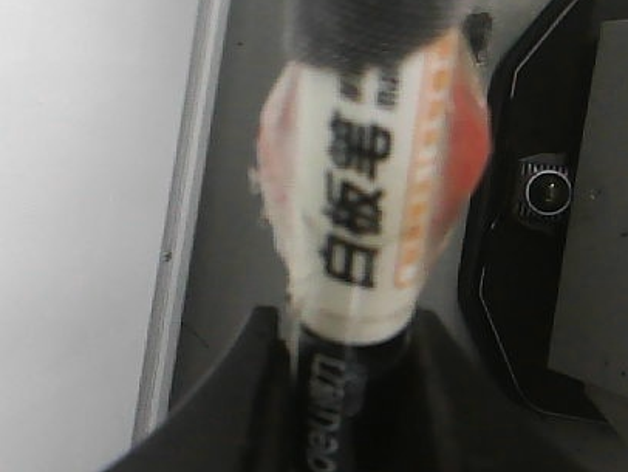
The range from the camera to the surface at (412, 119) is 7.8 cm.
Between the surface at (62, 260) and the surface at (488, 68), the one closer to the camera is the surface at (62, 260).
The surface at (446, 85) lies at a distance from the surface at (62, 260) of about 26.9 cm.
